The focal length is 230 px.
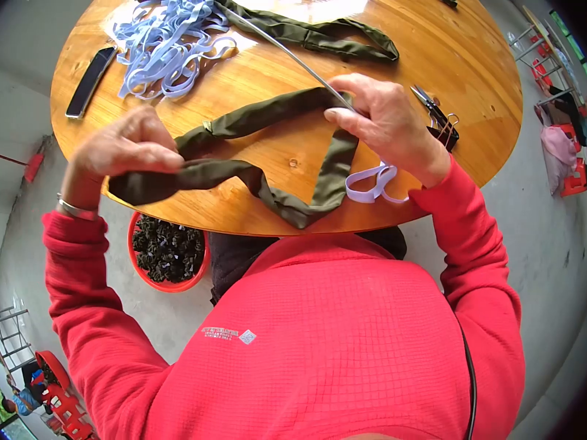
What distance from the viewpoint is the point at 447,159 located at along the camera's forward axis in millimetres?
177

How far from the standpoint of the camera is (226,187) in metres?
0.263

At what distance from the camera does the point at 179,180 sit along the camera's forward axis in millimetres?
176

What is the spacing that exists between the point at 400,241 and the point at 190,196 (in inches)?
18.28

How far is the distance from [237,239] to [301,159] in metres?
0.262

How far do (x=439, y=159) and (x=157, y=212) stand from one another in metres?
0.331

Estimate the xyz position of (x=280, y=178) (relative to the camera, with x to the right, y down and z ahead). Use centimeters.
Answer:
(-1.5, -4.9, 26.3)

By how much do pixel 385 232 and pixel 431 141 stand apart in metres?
0.349

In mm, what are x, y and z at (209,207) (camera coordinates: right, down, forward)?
(-102, -16, 263)

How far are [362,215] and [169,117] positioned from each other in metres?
0.292

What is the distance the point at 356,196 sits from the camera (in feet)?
0.778

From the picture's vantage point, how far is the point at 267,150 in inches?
10.35

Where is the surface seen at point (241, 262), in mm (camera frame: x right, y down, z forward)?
(-105, 86, 448)

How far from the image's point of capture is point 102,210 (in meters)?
0.953

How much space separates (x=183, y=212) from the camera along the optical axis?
26.2 cm

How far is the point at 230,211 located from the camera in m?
0.263

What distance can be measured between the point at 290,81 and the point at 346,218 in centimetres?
19.4

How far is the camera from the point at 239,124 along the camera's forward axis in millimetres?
240
